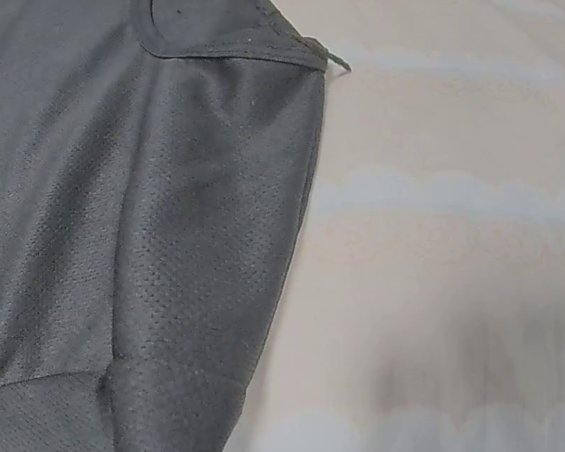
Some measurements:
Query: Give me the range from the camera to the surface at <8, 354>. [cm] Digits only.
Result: 9.6
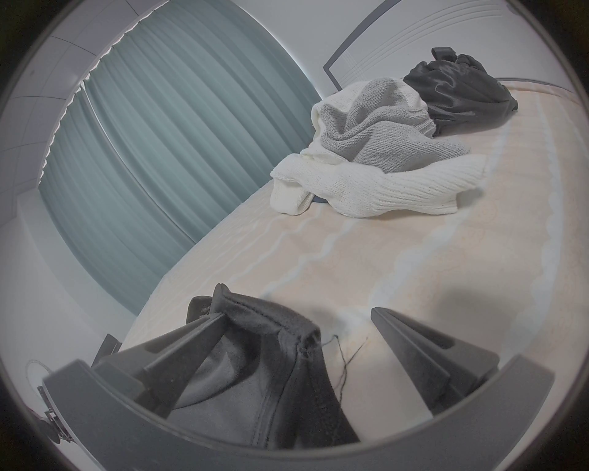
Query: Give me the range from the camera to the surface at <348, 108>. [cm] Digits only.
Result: 16.9
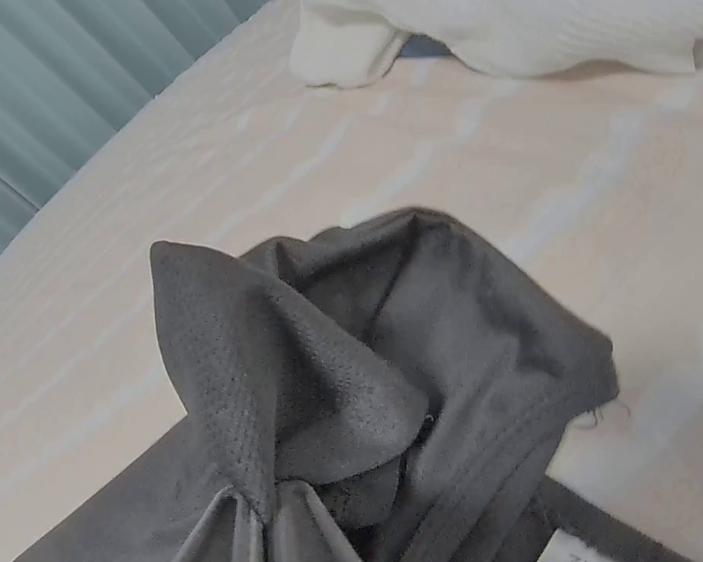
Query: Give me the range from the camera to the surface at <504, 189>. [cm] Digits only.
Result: 16.7
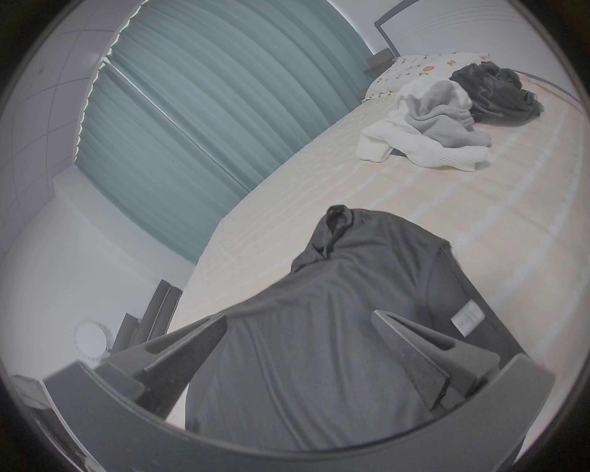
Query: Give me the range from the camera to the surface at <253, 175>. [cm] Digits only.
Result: 147.2
